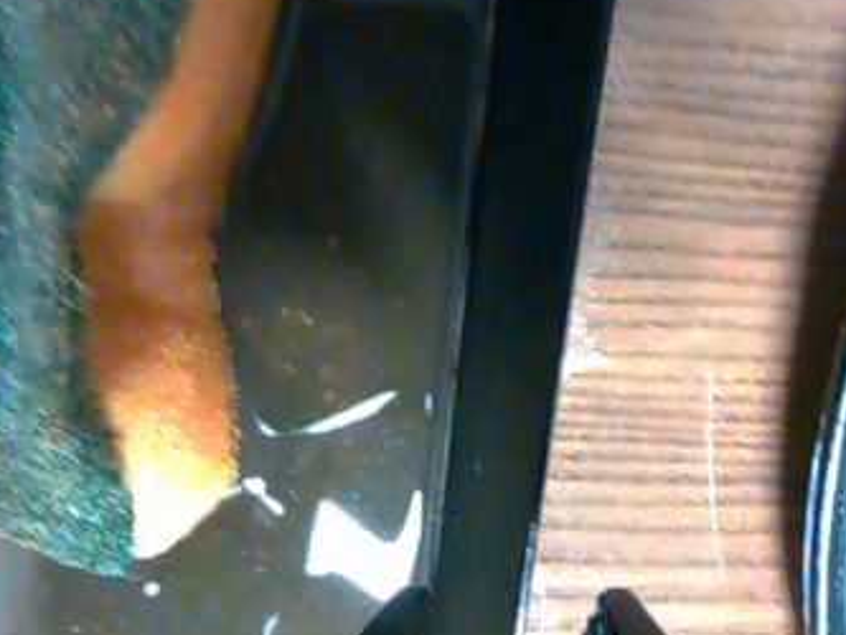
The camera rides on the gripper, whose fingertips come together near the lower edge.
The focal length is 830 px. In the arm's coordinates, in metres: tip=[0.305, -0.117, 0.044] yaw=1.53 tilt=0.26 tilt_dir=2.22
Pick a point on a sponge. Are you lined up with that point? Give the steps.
Sponge: at (6, 31)
Where the gripper would land: (446, 440)
Offset right in the picture ≈ -0.059 m
Offset up in the picture ≈ 0.068 m
Picture right, in the arm's axes = (cos(yaw), sin(yaw)) = (cos(1.53), sin(1.53)) = (0.041, 0.999)
Picture up, in the arm's axes = (-sin(yaw), cos(yaw)) = (-0.999, 0.041)
Move = offset right × picture right + offset up × picture up = -0.059 × (0.041, 0.999) + 0.068 × (-0.999, 0.041) = (-0.070, -0.056) m
New position = tip + move = (0.305, -0.117) + (-0.070, -0.056) = (0.235, -0.173) m
Distance to move = √((-0.070)² + (-0.056)²) = 0.090 m
Lined up (within 0.02 m)? 0.090 ≥ 0.02, so no
